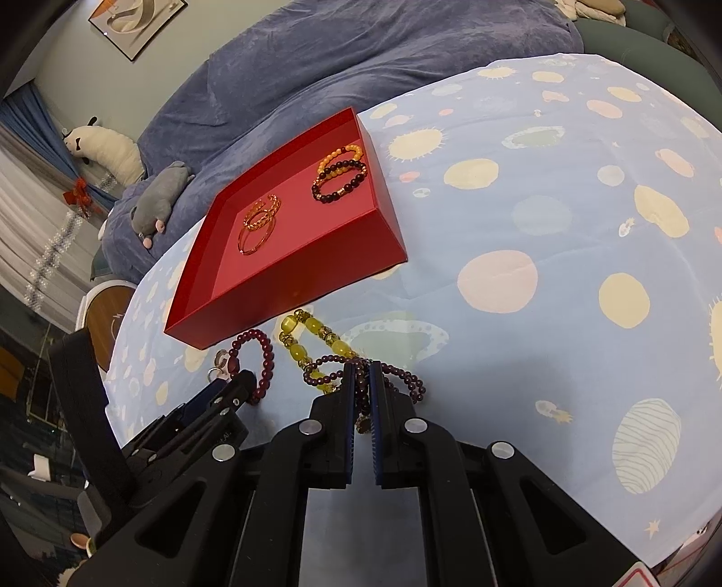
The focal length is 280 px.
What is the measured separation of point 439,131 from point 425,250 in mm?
170

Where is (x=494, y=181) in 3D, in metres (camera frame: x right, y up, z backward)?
(0.103, 0.095, -0.186)

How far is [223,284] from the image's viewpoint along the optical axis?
1.008 ft

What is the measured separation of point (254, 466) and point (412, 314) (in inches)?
4.94

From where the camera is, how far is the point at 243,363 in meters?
0.22

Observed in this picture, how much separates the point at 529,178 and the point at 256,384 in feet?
0.87

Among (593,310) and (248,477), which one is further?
(593,310)

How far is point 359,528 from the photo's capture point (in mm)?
117

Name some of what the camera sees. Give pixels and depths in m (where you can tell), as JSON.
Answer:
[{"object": "yellow bead bracelet", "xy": [312, 348]}, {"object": "dark red bead bracelet", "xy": [260, 361]}, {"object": "red box", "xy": [289, 289], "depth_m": 0.201}, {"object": "small dark purple bead strand", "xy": [406, 376]}]

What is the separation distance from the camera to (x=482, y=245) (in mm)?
166

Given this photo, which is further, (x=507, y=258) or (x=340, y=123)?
(x=340, y=123)

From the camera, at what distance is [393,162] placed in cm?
25.9

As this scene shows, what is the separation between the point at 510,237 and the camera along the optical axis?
0.520 ft

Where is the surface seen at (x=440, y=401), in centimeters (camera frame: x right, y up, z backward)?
(4.0, -5.0, -13.5)

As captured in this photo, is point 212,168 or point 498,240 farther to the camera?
point 212,168

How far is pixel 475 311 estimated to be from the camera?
0.489ft

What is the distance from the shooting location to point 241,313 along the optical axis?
21.9 centimetres

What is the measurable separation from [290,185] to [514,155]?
0.918 ft
